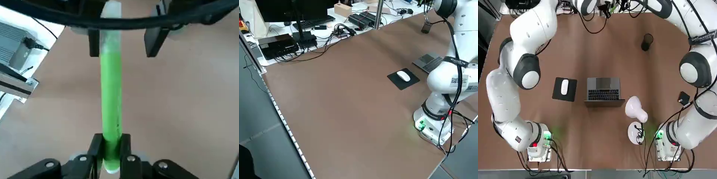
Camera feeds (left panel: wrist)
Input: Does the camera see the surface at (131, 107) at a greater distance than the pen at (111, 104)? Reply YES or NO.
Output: YES.
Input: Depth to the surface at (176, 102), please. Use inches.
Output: It's roughly 19.5 inches from the lens.
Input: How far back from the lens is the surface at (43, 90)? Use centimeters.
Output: Depth: 57.4 centimeters.
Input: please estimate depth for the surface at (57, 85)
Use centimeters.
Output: Depth: 56.9 centimeters.
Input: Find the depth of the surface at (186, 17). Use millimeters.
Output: I'd say 95 millimeters.
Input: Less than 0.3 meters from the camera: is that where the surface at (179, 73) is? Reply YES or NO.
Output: NO.
